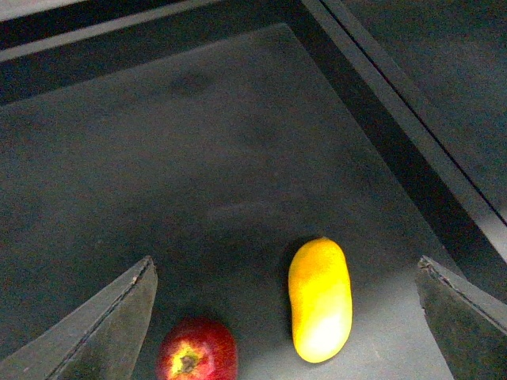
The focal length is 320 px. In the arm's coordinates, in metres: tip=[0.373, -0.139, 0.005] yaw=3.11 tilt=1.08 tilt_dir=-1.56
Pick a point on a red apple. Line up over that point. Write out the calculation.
Red apple: at (199, 351)
Where the gripper would land: (279, 348)
Gap right in the image: about -0.068 m
Gap up in the image: about -0.010 m
Image right, in the arm's axes = (cos(yaw), sin(yaw)) = (cos(3.11), sin(3.11)) = (-1.000, 0.032)
Image up, in the arm's axes = (-sin(yaw), cos(yaw)) = (-0.032, -1.000)
Move = gap right * image right + gap up * image up = -0.068 * (-1.000, 0.032) + (-0.010) * (-0.032, -1.000) = (0.068, 0.008) m
Goal = tip + move = (0.373, -0.139) + (0.068, 0.008) = (0.441, -0.131) m
Distance to move = sqrt(0.068^2 + 0.008^2) = 0.068 m
Lined up before moving (within 0.02 m)? 0.068 >= 0.02, so no
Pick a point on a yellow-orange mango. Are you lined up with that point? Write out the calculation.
Yellow-orange mango: at (321, 299)
Where the gripper would land: (279, 348)
Gap right in the image: about 0.042 m
Gap up in the image: about 0.038 m
Image right, in the arm's axes = (cos(yaw), sin(yaw)) = (cos(3.11), sin(3.11)) = (-1.000, 0.032)
Image up, in the arm's axes = (-sin(yaw), cos(yaw)) = (-0.032, -1.000)
Move = gap right * image right + gap up * image up = 0.042 * (-1.000, 0.032) + 0.038 * (-0.032, -1.000) = (-0.043, -0.037) m
Goal = tip + move = (0.373, -0.139) + (-0.043, -0.037) = (0.330, -0.176) m
Distance to move = sqrt((-0.043)^2 + (-0.037)^2) = 0.057 m
Lined up (within 0.02 m)? 0.057 >= 0.02, so no
